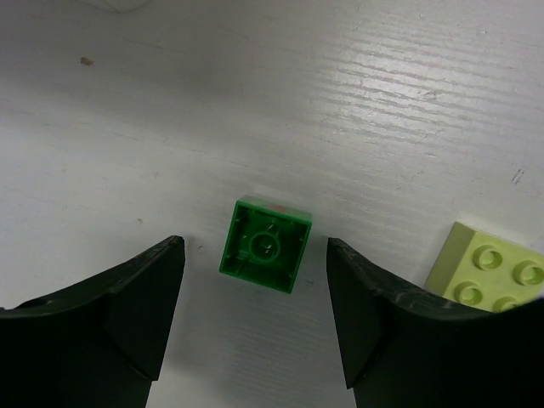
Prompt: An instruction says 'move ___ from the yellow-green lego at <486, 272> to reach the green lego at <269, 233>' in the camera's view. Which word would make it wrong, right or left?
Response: Right.

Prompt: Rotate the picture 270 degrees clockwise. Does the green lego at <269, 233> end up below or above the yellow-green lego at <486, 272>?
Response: Below.

